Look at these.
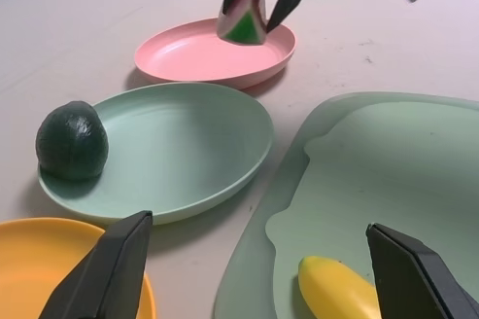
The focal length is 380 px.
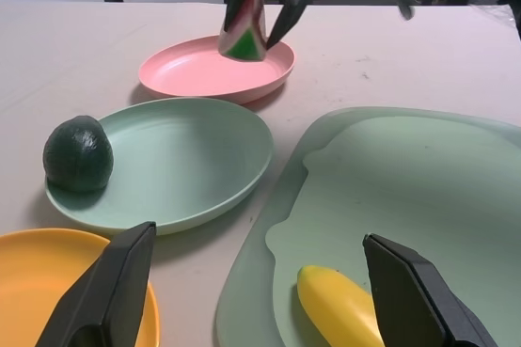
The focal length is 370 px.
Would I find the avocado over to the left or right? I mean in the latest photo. left
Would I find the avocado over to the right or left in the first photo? left
